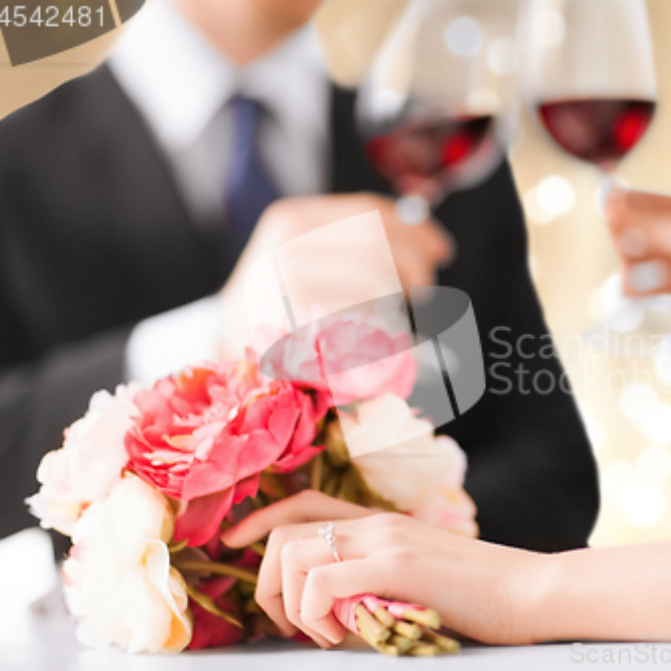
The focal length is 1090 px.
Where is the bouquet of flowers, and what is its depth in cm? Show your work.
Position in the image: (238, 468)
Opposite edges: (65, 565), (428, 424)
Size in pixels = sqrt((428 - 65)**2 + (565 - 424)**2) = 389 px
Actual size ~ 18.0 cm
Depth = focal length * actual size / size in pixels = 1090 * 18.0 / 389 = 50.4 cm
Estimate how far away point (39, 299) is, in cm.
63.7
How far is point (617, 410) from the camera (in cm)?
63.0
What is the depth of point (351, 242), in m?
0.578
